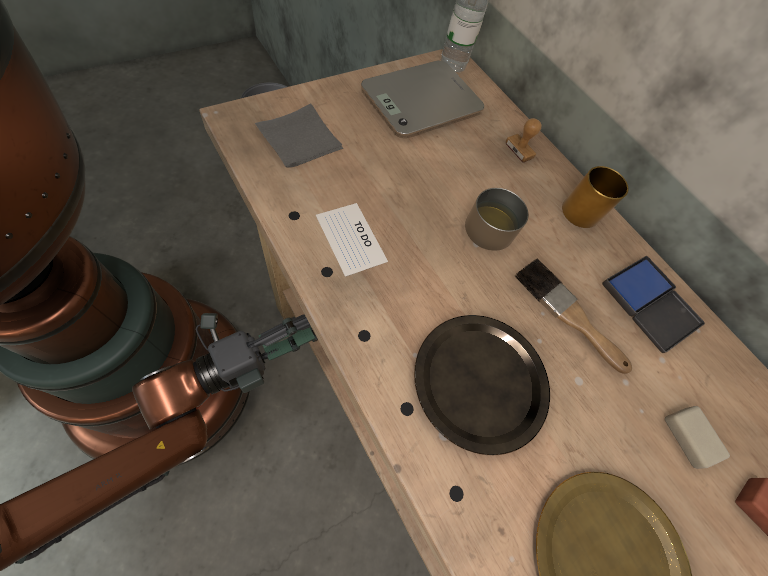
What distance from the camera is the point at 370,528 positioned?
123.4 centimetres

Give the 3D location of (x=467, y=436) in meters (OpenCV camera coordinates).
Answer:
(0.112, 0.199, 0.531)

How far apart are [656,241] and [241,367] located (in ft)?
2.50

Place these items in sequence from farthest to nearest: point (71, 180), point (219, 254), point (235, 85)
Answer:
1. point (235, 85)
2. point (219, 254)
3. point (71, 180)

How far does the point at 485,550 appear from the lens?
482 millimetres

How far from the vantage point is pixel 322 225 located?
26.09 inches

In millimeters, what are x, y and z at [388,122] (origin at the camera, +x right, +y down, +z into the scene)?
(9, -324, 778)

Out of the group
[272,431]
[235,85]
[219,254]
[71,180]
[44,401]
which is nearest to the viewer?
[71,180]

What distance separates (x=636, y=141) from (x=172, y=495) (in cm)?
148.7

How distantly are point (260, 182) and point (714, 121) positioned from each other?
0.71m

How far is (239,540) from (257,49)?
231.5 cm

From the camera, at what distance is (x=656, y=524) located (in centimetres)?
51.4

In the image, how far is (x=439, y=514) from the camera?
493 mm

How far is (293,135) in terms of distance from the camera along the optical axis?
2.433ft

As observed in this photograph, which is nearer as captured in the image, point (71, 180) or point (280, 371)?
point (71, 180)

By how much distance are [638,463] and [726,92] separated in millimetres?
537

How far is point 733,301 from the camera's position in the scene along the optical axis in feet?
2.17

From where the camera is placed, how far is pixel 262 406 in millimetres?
1353

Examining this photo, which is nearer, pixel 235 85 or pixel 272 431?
pixel 272 431

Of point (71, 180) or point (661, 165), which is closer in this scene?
point (71, 180)

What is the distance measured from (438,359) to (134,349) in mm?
622

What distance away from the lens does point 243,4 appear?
2.08m

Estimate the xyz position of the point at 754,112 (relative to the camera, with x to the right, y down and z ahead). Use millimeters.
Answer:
(507, -240, 544)
